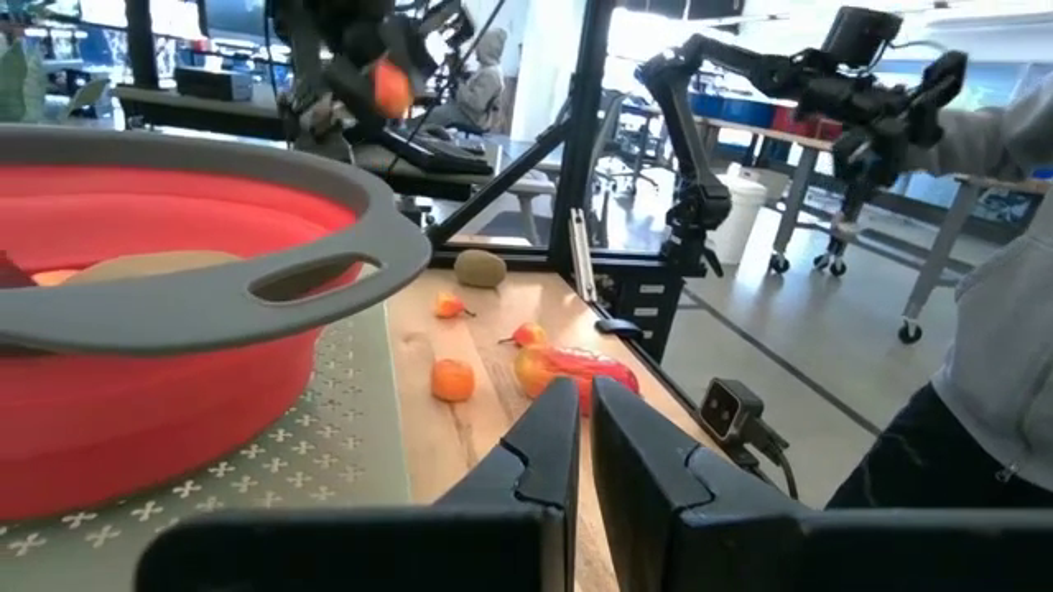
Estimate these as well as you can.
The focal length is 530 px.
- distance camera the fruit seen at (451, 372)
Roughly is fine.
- 0.49 m
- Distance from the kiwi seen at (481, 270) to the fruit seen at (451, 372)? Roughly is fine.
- 0.27 m
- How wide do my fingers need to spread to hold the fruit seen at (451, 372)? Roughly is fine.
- 0.04 m
